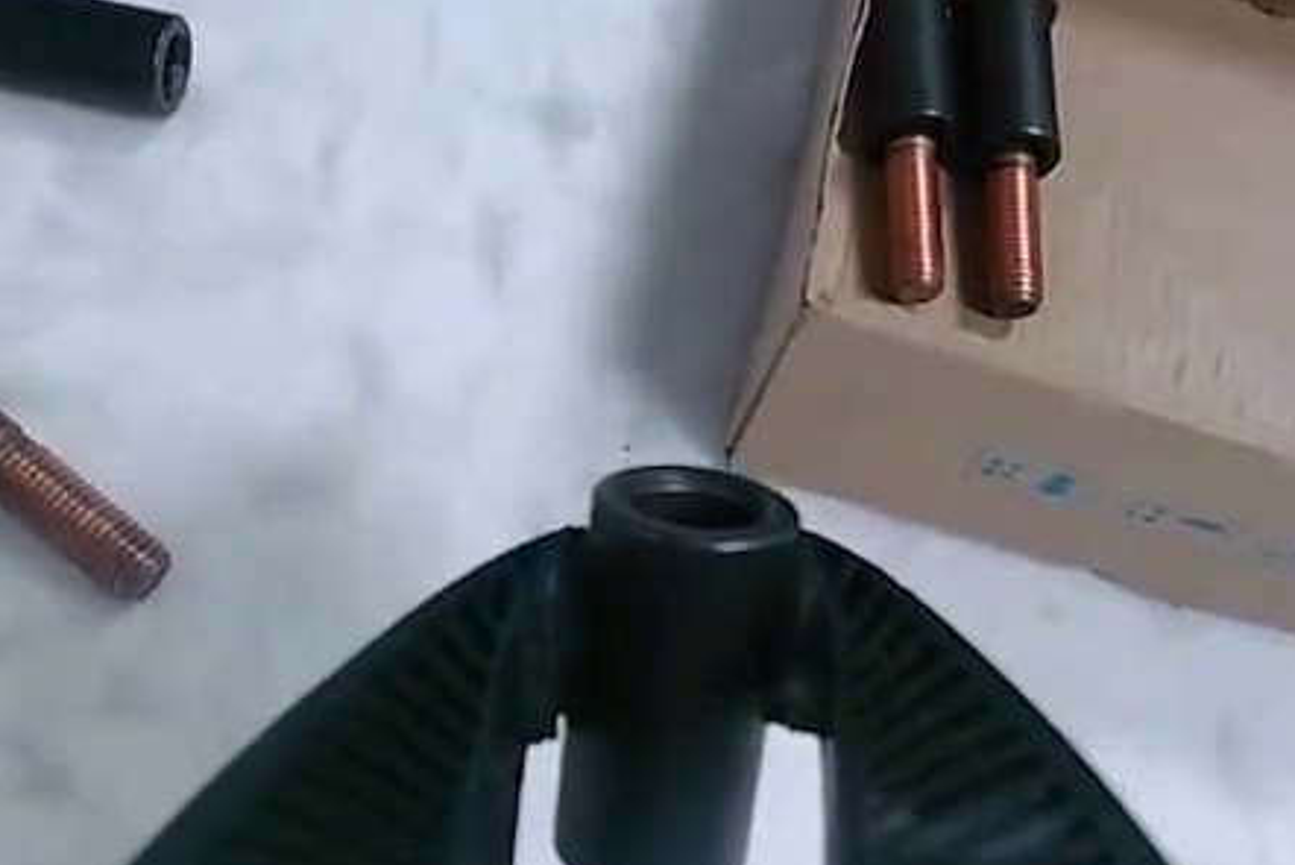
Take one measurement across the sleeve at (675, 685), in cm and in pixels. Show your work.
Physical span ~ 1.9 cm
Opposite edges: (571, 671), (771, 699)
Span in pixels = sqrt((771 - 571)**2 + (699 - 671)**2) = 202 px
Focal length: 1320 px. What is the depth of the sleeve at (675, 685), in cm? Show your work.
Distance from the camera = focal length * physical span / span in pixels = 1320 * 1.9 / 202 = 12.4 cm
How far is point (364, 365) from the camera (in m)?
0.208
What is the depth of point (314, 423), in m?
0.202
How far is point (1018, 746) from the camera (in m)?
0.100
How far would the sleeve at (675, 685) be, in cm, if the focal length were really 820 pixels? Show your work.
Distance from the camera = focal length * physical span / span in pixels = 820 * 1.9 / 202 = 7.7 cm
